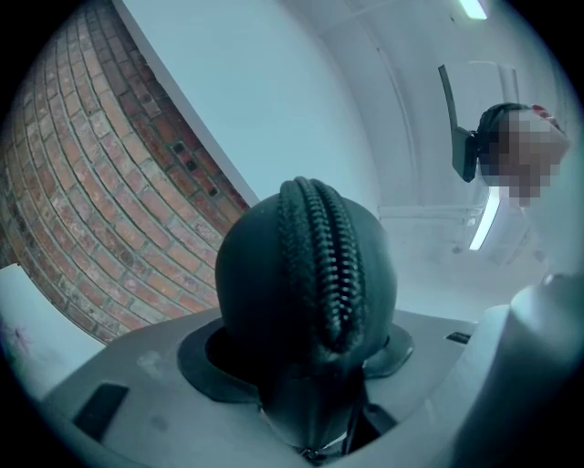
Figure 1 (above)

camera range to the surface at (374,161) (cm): 158
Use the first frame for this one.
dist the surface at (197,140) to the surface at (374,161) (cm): 195
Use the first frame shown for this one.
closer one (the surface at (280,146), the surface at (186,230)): surface at (186,230)
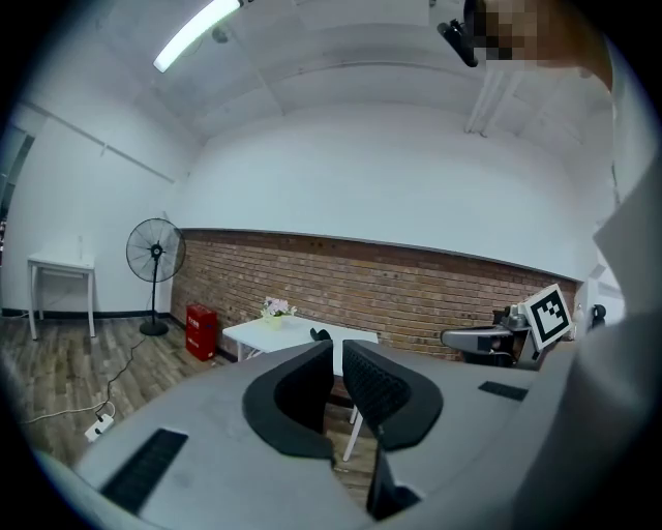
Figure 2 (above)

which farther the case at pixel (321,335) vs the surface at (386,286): surface at (386,286)
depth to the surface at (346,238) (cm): 118
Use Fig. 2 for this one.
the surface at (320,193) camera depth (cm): 126
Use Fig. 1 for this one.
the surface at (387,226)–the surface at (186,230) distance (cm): 226
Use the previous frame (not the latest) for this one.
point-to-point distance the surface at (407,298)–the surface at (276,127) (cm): 352
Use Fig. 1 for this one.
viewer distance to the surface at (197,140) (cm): 37
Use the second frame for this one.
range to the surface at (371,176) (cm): 118
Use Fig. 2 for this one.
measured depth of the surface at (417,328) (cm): 109
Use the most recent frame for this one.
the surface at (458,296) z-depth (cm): 104
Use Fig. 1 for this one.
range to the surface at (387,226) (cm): 184
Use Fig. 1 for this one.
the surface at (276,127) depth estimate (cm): 44
